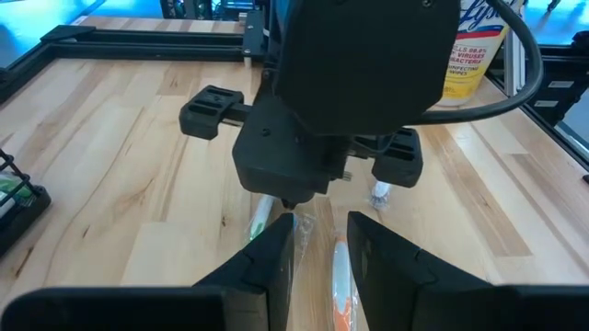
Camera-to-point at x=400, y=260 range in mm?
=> 69 mm
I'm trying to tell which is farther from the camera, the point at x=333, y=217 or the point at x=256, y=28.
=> the point at x=256, y=28
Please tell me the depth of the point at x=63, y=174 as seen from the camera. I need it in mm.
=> 302 mm
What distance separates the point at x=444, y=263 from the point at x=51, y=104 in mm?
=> 487 mm
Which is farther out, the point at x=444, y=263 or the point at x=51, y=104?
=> the point at x=51, y=104
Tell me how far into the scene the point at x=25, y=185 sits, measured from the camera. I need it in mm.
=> 255 mm
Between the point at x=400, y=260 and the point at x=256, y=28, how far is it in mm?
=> 557 mm
